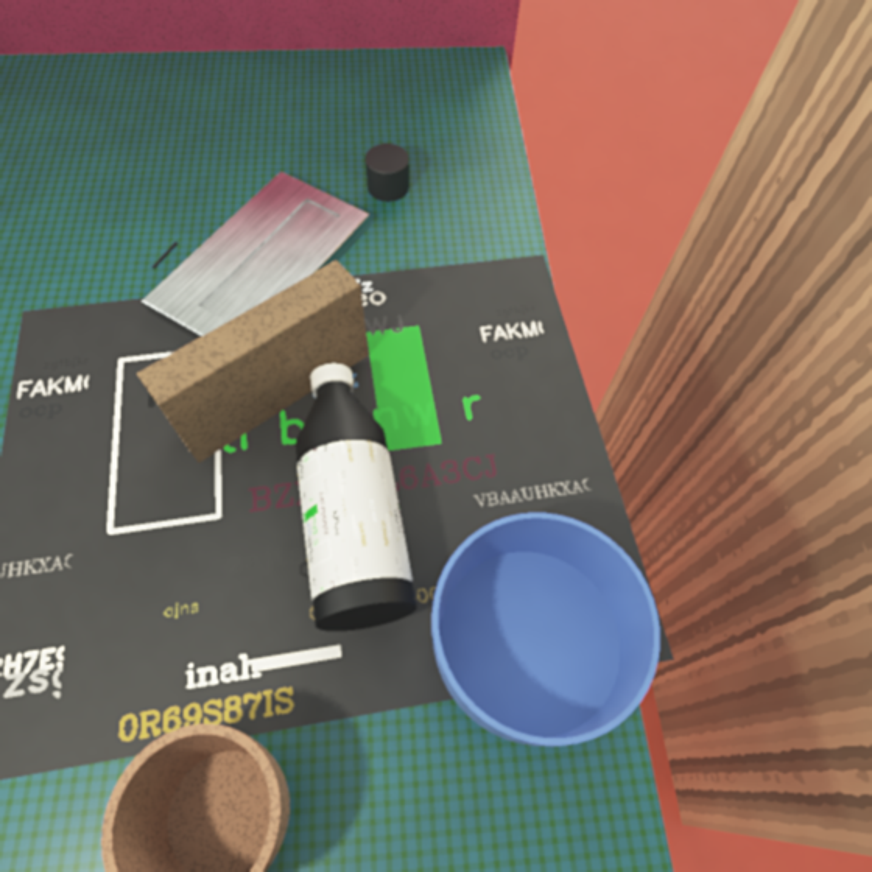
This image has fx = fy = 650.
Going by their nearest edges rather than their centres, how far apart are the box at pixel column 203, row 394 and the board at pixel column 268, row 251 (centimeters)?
2.5 centimeters

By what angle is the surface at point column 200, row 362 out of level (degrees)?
0 deg

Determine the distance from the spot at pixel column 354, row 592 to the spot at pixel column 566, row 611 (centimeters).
14.9 centimeters

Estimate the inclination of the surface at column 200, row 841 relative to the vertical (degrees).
90 deg

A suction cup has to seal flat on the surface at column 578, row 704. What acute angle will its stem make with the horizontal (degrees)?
90 deg

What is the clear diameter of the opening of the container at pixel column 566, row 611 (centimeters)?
12.4 centimeters

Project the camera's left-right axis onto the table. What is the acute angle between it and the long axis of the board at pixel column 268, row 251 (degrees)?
58 deg

